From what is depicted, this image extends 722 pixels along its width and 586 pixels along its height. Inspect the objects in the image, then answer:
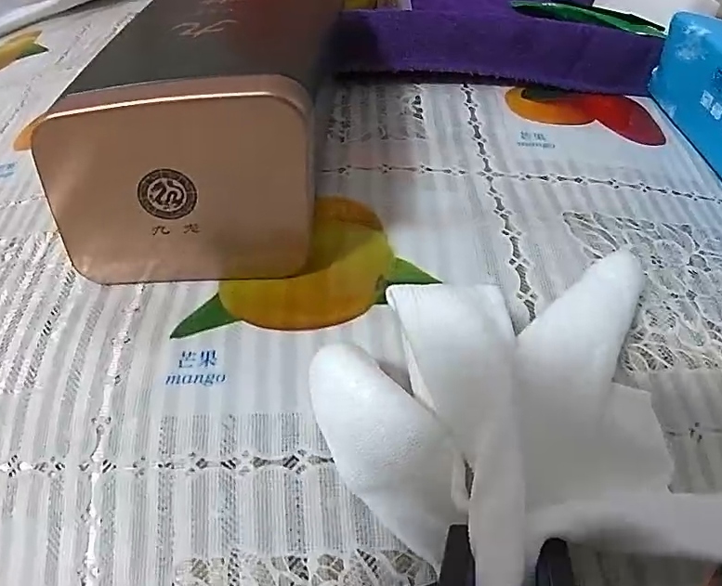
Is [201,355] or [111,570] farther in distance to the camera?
[201,355]

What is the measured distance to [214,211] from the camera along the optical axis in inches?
6.24

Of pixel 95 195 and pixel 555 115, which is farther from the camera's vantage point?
pixel 555 115

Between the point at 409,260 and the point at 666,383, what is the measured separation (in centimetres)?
8.9

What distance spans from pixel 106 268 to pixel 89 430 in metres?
0.055

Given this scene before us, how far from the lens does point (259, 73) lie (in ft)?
0.458

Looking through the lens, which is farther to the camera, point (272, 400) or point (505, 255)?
point (505, 255)

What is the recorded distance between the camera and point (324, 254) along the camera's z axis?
184mm

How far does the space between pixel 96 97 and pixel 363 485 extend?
0.403 ft

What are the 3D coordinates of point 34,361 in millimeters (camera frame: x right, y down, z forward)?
(-102, 15, 154)

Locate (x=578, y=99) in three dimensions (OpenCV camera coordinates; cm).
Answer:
(10.5, -10.4, 26.8)

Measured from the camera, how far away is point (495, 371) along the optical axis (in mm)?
134

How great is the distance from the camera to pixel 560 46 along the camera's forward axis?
25.5 cm

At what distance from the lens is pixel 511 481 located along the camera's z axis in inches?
4.48

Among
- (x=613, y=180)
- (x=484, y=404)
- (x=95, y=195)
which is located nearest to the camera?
(x=484, y=404)

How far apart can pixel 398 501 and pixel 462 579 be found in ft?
0.108

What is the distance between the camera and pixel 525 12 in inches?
13.61

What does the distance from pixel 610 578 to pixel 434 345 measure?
0.238ft

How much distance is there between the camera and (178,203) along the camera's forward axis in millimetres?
156

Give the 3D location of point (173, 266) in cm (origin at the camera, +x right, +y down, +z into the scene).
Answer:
(-5.9, -1.0, 17.2)

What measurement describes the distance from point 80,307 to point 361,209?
10.1cm

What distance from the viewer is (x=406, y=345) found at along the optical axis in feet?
0.489

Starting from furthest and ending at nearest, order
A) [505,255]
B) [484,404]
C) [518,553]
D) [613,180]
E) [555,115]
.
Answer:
[555,115]
[613,180]
[505,255]
[484,404]
[518,553]
